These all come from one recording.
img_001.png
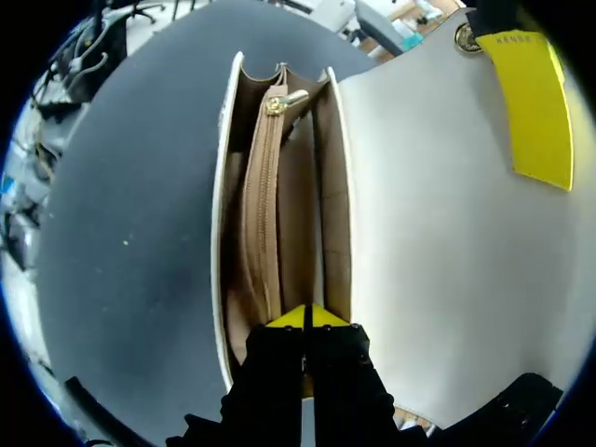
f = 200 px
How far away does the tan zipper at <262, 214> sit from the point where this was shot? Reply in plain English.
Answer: The camera is separated from the tan zipper at <262, 214> by 3.3 inches.
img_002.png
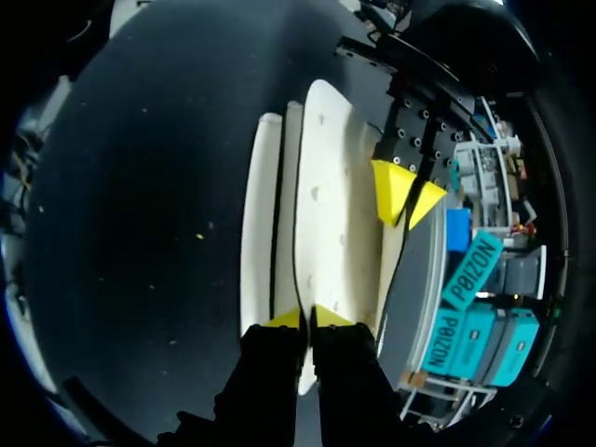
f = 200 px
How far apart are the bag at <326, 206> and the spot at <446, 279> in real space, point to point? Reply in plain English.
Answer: From the bag at <326, 206> to the spot at <446, 279> it is 36.8 inches.
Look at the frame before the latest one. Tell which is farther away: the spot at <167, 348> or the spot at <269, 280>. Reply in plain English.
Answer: Of the spot at <167, 348> and the spot at <269, 280>, the one farther from the camera is the spot at <167, 348>.
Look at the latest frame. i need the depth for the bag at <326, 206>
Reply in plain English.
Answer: The image puts the bag at <326, 206> at a depth of 4.5 inches.
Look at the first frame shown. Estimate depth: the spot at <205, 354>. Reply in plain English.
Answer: The image puts the spot at <205, 354> at a depth of 6.0 inches.
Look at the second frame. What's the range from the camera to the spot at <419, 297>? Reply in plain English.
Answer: The camera is separated from the spot at <419, 297> by 16.9 inches.
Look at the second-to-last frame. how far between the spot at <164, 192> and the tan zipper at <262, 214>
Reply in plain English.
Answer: The estimated distance from the tan zipper at <262, 214> to the spot at <164, 192> is 5.5 inches.
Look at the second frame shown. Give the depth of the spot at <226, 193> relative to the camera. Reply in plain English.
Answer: The distance between the lens and the spot at <226, 193> is 4.8 inches.
